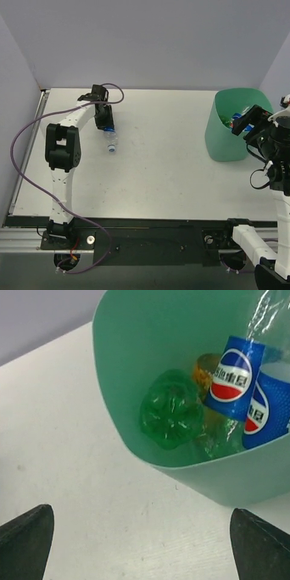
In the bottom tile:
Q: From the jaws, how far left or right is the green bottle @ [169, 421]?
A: I need to move sideways to line up with the green bottle @ [169, 421], and the move is 2.2 cm to the right.
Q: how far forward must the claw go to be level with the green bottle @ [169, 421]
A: The forward distance from the fingertips along the gripper's pointing direction to the green bottle @ [169, 421] is 14.5 cm.
